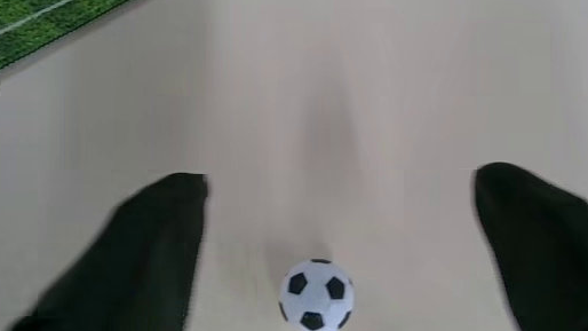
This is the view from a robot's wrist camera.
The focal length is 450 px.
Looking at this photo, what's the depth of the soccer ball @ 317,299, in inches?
The soccer ball @ 317,299 sits about 5.4 in away.
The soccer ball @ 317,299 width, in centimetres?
It measures about 2.3 cm.
